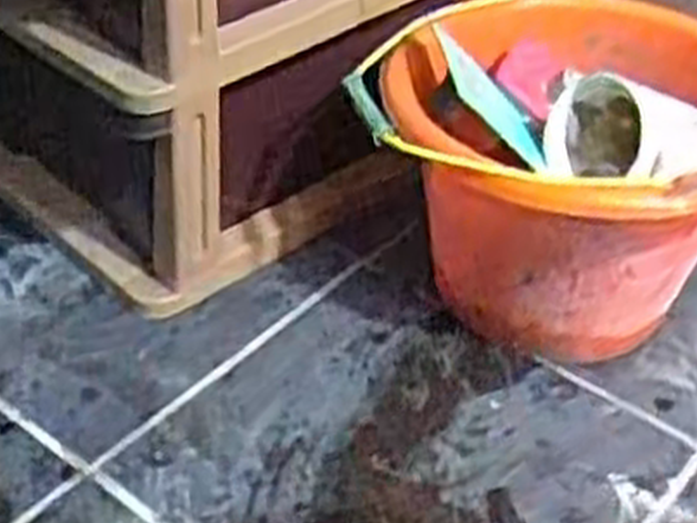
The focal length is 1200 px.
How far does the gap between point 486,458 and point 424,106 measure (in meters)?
0.247

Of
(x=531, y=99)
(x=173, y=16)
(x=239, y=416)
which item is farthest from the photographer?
(x=531, y=99)

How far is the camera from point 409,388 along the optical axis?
88.1 centimetres

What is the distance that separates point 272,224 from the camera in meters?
0.978

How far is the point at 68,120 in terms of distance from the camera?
104.9 cm

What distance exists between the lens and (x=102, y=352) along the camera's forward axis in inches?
34.84

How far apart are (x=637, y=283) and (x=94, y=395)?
39.1cm

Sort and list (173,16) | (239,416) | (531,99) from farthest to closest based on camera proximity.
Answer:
(531,99) → (239,416) → (173,16)

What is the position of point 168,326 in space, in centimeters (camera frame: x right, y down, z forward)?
(-13.7, 4.9, 90.8)

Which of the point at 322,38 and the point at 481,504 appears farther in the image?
the point at 322,38

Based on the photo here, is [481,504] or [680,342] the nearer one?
[481,504]

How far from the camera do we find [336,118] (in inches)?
38.49

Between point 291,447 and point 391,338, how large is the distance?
139 mm

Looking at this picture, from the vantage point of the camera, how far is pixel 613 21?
961mm

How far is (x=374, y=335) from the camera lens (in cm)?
92.8

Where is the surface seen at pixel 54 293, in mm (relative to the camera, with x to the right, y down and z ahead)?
(-232, 26, 936)

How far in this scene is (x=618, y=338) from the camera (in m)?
0.910

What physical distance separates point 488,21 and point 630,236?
0.222 meters

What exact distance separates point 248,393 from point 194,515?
116 millimetres

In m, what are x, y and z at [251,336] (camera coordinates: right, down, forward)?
(-0.074, 0.057, 0.910)

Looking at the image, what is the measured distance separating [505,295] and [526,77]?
18.9cm

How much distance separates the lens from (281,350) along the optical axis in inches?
35.70

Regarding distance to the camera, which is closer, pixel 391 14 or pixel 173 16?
pixel 173 16
